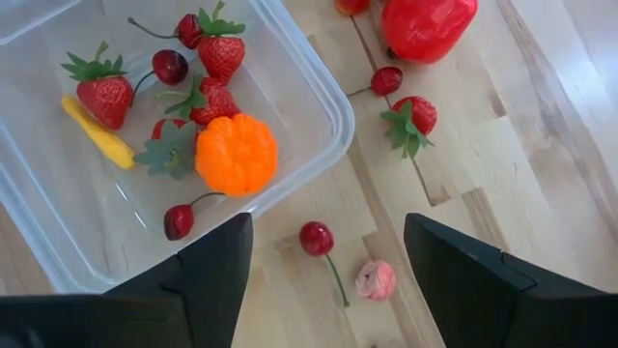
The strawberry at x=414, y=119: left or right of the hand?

Right.

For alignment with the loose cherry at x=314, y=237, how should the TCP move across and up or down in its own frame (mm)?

6 mm to the left, then 56 mm down.

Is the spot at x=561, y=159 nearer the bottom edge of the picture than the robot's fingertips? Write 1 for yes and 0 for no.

0.

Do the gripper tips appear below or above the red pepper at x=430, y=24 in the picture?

Below.

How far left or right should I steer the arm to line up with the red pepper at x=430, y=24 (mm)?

69 mm to the right.

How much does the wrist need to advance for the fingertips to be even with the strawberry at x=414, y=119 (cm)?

Around 11.6 cm.

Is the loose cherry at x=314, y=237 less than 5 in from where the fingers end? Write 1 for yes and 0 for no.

1

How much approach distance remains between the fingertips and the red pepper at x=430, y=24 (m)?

Around 0.128 m.

